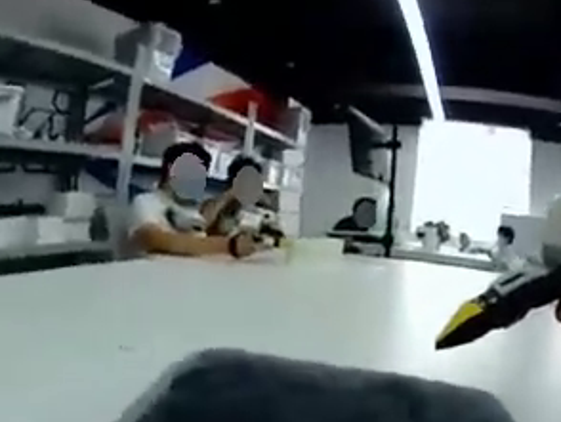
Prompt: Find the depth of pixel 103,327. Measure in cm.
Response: roughly 45.2 centimeters

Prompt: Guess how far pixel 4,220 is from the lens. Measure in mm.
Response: roughly 1730 millimeters

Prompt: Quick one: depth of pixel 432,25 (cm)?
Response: roughly 360.4 centimeters

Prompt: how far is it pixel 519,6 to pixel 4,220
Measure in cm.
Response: roughly 403.3 centimeters

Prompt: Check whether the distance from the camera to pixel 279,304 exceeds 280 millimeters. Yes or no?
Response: yes

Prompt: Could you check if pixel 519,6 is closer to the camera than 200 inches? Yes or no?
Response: yes

